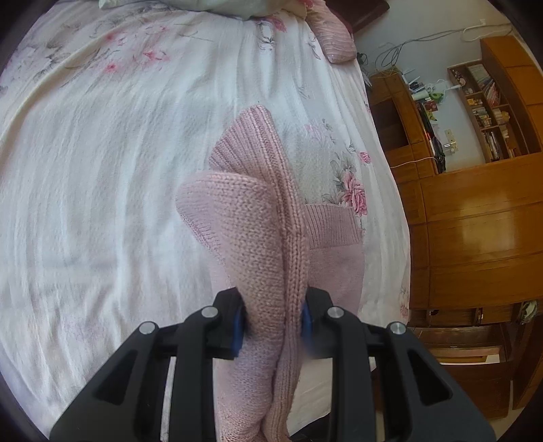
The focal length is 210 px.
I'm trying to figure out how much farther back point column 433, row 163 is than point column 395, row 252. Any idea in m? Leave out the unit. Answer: 0.715
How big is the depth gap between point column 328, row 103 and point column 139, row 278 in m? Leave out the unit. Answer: 0.338
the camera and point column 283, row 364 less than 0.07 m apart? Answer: Nope.
